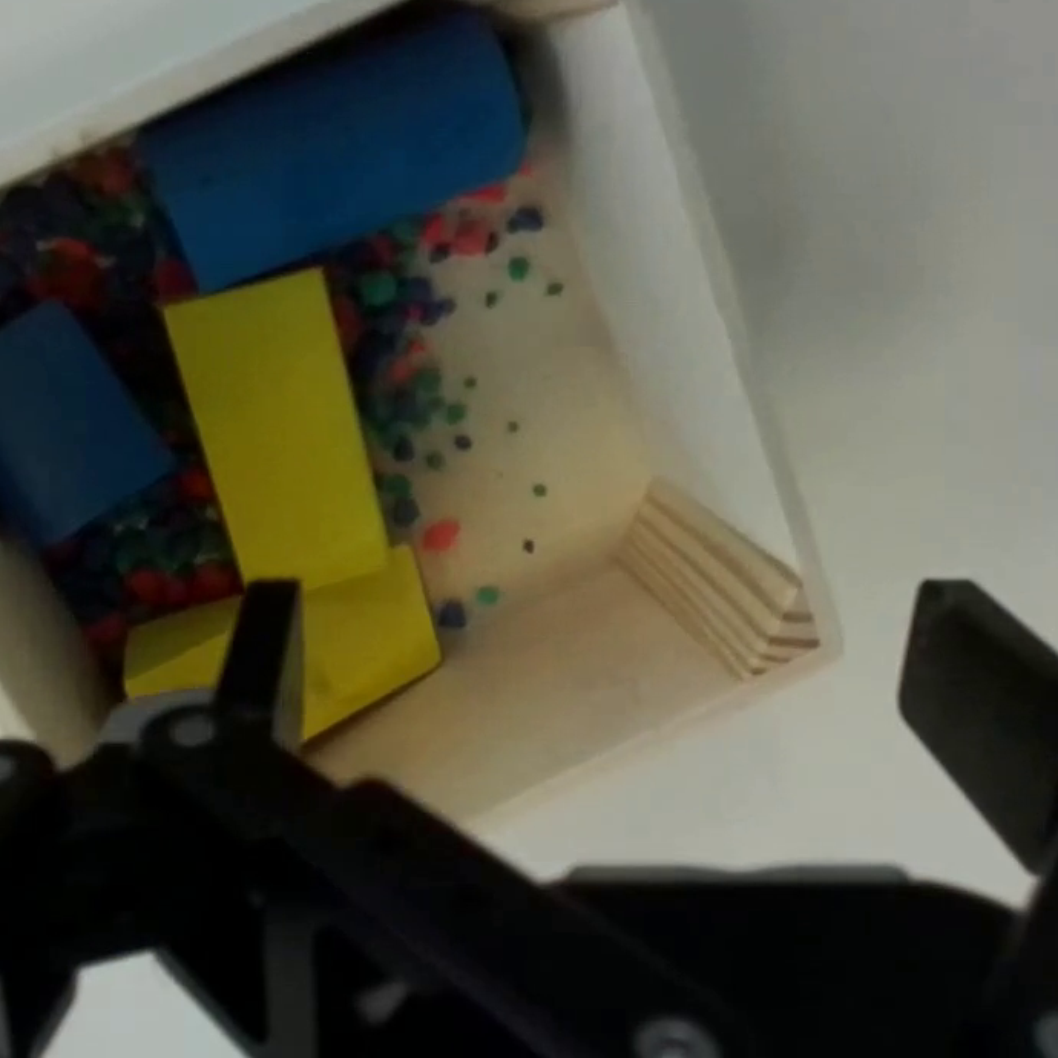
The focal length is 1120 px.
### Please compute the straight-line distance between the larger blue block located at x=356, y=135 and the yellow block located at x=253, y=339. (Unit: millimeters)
39

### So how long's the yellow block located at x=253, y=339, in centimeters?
5.7

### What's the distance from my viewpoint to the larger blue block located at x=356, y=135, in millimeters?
181

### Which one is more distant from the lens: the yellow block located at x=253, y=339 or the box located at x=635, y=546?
box

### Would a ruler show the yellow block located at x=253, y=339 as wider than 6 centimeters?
no

